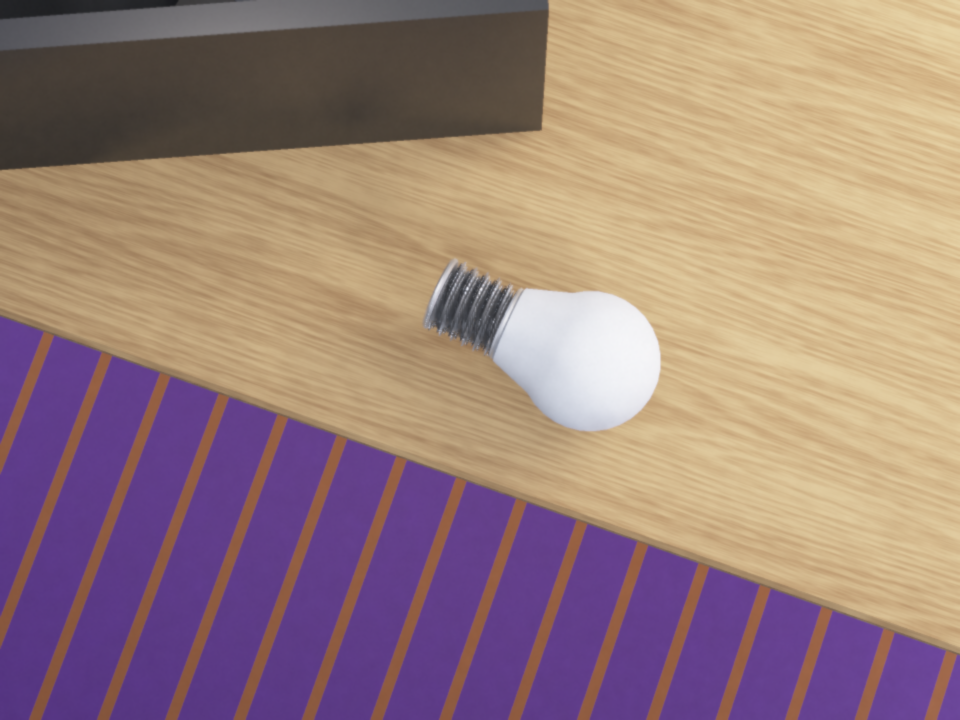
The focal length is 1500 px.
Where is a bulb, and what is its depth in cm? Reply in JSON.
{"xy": [554, 345], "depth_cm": 46.9}
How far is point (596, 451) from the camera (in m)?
0.506
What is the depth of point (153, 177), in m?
0.521
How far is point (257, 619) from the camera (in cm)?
130.2
